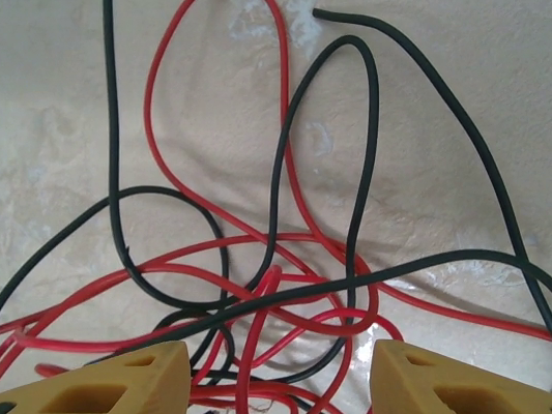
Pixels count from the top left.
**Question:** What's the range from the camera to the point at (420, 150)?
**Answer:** Around 14.9 cm

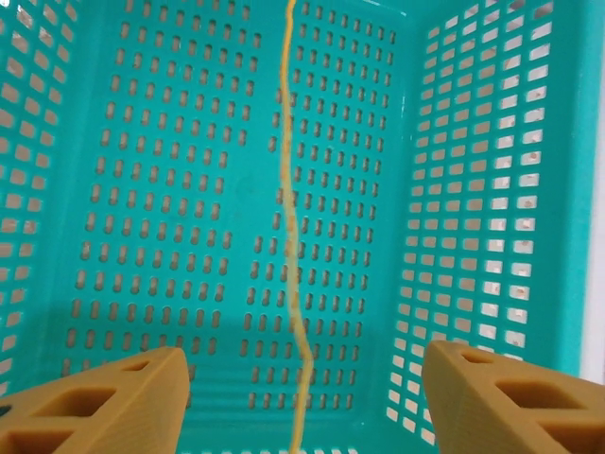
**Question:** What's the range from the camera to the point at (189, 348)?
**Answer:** Around 20.4 cm

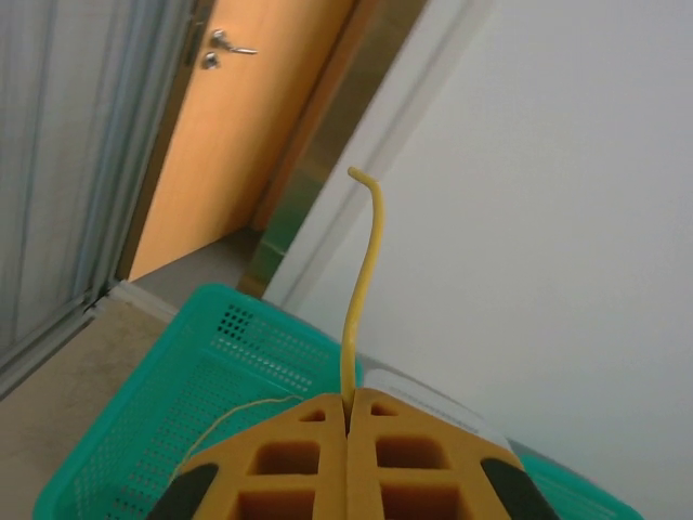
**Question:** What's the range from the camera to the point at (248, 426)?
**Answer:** Around 57.7 cm

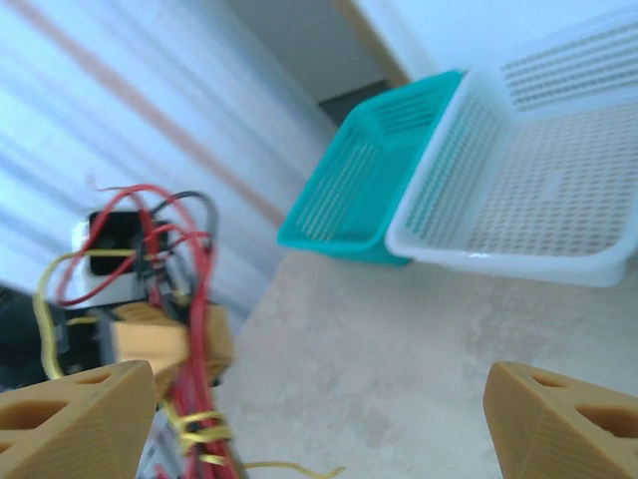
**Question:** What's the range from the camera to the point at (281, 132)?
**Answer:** Around 92.4 cm

